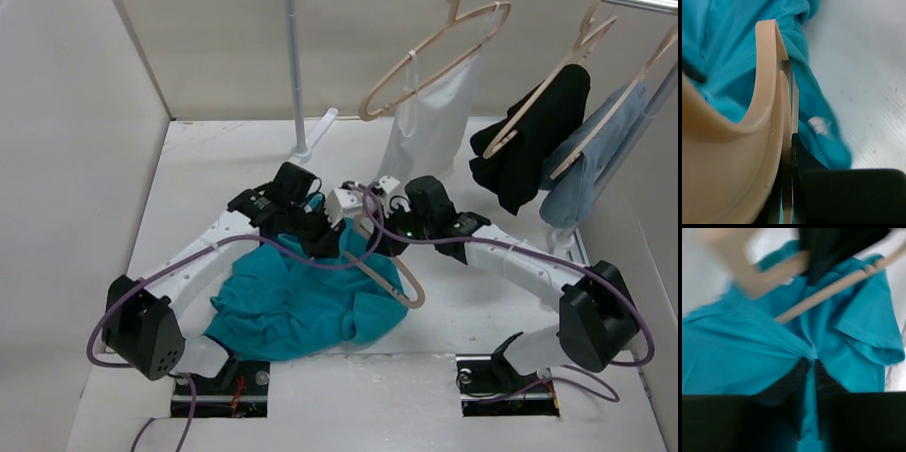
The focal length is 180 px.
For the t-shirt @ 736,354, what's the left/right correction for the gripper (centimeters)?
Left: 8.3 cm.
